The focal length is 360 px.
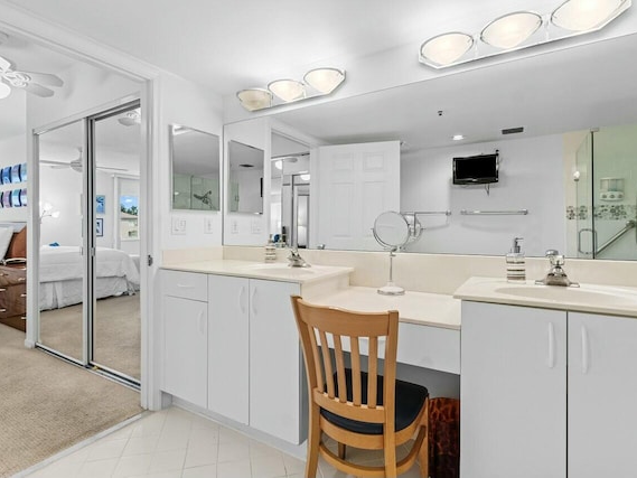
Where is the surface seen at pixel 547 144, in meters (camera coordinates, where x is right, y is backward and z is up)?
(1.06, -1.67, 0.44)

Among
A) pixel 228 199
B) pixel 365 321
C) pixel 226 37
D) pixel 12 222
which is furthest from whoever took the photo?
pixel 12 222

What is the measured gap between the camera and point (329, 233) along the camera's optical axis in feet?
7.49

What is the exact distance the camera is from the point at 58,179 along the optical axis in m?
3.77

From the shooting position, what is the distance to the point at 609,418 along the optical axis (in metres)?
1.07

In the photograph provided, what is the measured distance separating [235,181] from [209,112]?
0.53 m

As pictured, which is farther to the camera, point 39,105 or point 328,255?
point 39,105

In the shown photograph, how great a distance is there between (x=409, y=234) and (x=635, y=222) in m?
0.95

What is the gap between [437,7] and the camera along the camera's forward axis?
165 centimetres

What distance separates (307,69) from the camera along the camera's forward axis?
7.39ft

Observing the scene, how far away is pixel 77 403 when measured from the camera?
7.41 ft

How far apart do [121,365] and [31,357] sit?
87 cm

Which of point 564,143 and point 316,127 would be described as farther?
point 316,127

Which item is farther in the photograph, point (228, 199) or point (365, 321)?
point (228, 199)

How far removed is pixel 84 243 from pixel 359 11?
260 centimetres

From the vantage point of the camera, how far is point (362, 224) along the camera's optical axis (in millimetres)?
2162

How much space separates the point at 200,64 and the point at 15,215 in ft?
15.9

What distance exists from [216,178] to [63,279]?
8.51 feet

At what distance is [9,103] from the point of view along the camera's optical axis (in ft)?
12.7

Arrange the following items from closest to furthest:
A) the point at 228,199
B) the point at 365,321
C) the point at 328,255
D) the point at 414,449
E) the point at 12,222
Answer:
the point at 365,321, the point at 414,449, the point at 328,255, the point at 228,199, the point at 12,222

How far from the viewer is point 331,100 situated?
2182 mm

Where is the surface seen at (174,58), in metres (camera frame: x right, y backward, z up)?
(-0.87, -2.13, 1.09)

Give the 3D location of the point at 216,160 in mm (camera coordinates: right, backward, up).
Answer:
(-762, -2641, 585)
